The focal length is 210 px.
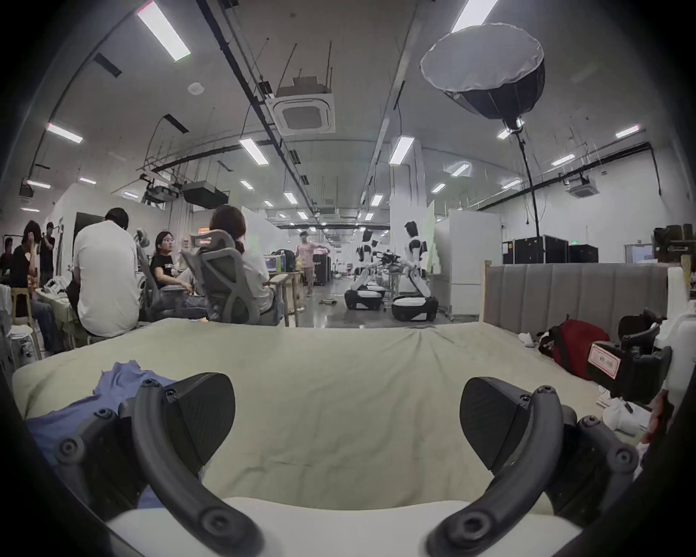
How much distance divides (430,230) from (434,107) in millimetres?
3273

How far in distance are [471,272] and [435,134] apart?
15.008ft

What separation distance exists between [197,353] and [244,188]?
25.463ft

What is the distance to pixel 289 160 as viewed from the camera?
5.457m

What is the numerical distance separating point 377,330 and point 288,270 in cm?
142.6

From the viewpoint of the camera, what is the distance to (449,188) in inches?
243.93

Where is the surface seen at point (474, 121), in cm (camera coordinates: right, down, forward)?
(331.7, -415.6, 371.4)

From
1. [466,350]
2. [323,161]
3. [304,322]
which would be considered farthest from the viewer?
[323,161]

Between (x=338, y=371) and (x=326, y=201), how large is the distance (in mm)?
8126

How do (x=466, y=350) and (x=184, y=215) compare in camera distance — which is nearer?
(x=466, y=350)

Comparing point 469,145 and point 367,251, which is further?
point 469,145

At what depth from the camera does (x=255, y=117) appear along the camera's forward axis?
135.45 inches

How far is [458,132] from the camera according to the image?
173.24 inches

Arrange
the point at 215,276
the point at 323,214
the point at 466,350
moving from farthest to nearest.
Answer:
the point at 323,214, the point at 215,276, the point at 466,350

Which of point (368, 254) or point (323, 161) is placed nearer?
point (368, 254)

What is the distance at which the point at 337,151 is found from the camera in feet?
19.205

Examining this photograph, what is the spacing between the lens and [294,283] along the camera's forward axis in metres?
2.332

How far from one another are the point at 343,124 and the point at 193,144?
437.0 centimetres

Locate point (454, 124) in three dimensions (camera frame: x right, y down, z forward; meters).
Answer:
(2.847, -4.185, 4.061)

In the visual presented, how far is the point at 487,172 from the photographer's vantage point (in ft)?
19.224

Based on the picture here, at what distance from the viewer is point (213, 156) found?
16.802ft

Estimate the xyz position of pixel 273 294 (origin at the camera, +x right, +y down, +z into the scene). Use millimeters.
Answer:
(-549, 116, 1454)

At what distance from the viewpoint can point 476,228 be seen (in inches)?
113.78
